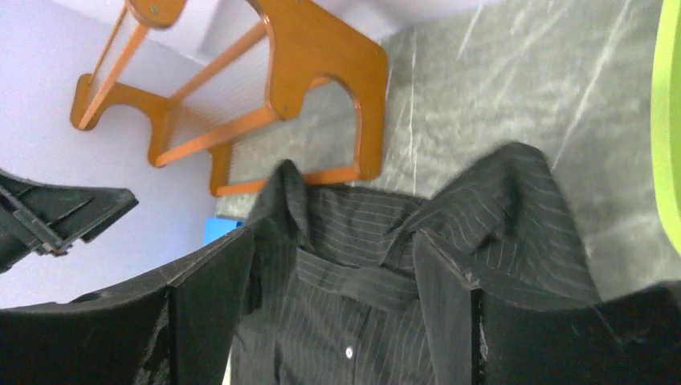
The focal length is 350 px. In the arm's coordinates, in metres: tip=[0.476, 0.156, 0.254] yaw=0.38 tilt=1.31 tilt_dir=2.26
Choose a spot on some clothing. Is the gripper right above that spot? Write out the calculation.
Clothing: at (332, 329)
Where the gripper would land: (538, 266)
Error right in the picture ≈ -0.282 m
Error up in the picture ≈ -0.066 m
Picture right, in the arm's axes = (cos(yaw), sin(yaw)) = (cos(0.38), sin(0.38)) = (0.929, 0.371)
Picture up, in the arm's axes = (-sin(yaw), cos(yaw)) = (-0.371, 0.929)
Move = error right × picture right + error up × picture up = -0.282 × (0.929, 0.371) + (-0.066) × (-0.371, 0.929) = (-0.237, -0.166) m
Target = tip + move = (0.476, 0.156) + (-0.237, -0.166) = (0.239, -0.010) m
Distance to move = √((-0.237)² + (-0.166)²) = 0.289 m
Lined up (within 0.02 m)? 0.289 ≥ 0.02, so no
